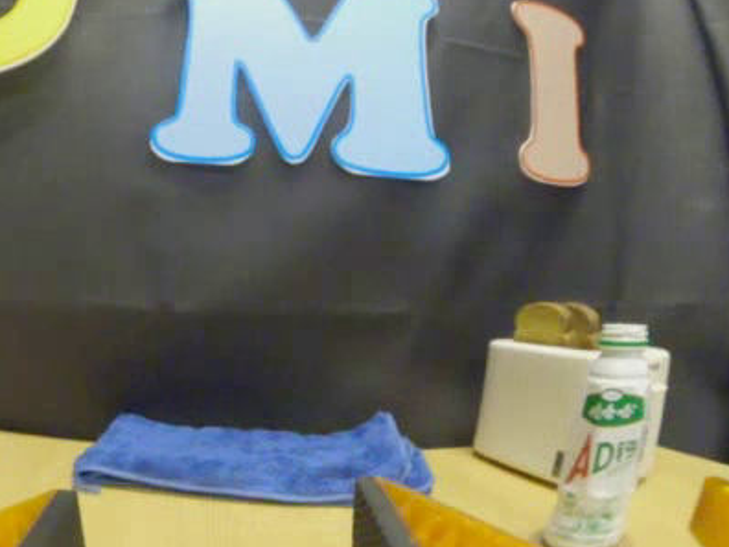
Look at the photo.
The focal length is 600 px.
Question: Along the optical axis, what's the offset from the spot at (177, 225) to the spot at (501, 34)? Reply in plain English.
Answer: The spot at (501, 34) sits 18.6 cm further back.

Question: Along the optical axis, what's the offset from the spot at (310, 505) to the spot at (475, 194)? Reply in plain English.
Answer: The spot at (475, 194) sits 26.7 cm further back.

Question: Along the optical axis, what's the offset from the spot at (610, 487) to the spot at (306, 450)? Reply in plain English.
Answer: The spot at (306, 450) sits 22.8 cm further back.

